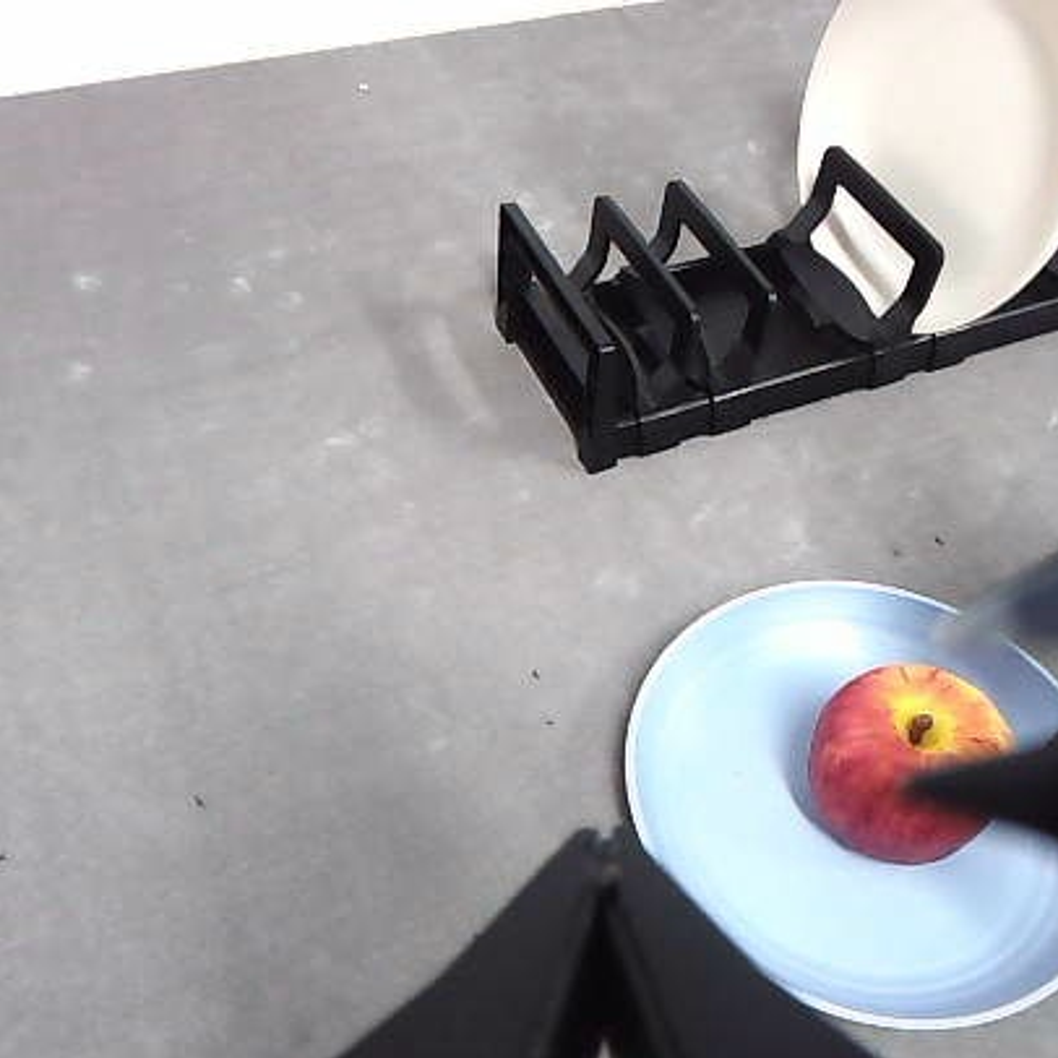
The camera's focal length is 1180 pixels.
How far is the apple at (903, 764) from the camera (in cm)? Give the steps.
Actual span ≈ 7.8 cm
Edge pixels: (871, 856), (938, 667)
Span in pixels = √((938 - 871)² + (856 - 667)²) = 201 px
Depth = focal length · actual span / span in pixels = 1180 · 7.8 / 201 = 45.8 cm
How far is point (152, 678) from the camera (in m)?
0.493
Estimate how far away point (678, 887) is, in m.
0.112
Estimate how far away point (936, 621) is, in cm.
52.5
